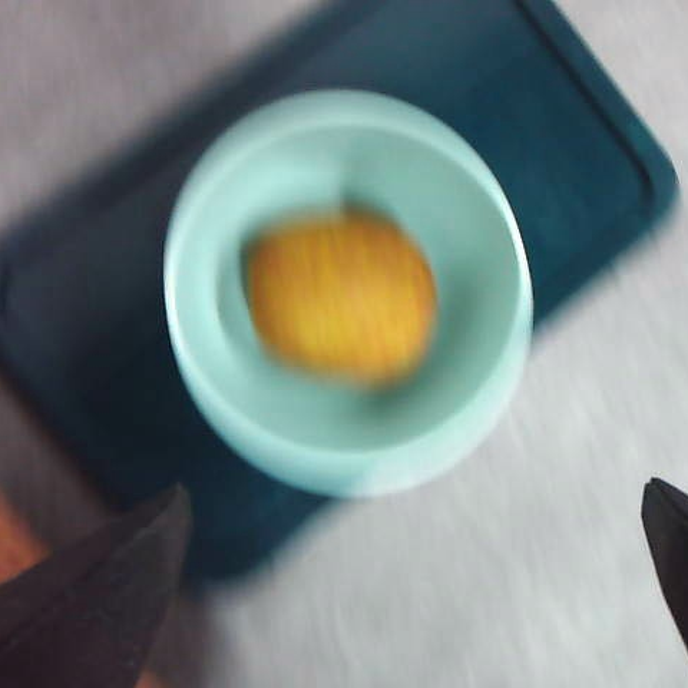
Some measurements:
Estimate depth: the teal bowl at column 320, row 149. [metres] ~0.24 m
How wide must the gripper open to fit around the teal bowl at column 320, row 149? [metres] ~0.13 m
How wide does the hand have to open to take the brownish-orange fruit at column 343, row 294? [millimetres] ~67 mm
